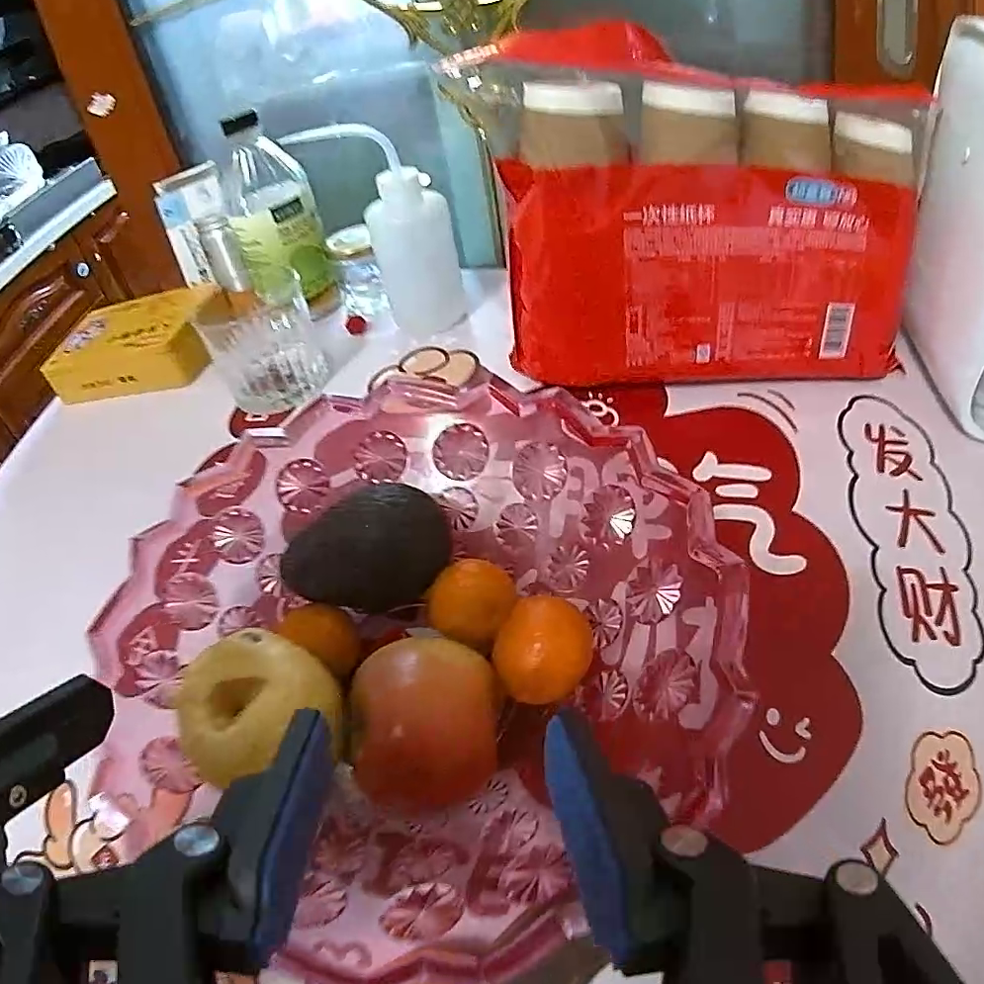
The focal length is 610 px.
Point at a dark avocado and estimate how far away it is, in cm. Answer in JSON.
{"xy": [372, 553], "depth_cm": 26.1}
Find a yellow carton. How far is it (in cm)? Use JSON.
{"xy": [125, 348], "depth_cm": 45.4}
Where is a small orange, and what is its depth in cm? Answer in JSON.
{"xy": [322, 629], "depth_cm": 26.2}
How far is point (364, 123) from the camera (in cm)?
43.1
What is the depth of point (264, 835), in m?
0.08
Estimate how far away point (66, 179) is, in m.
1.11
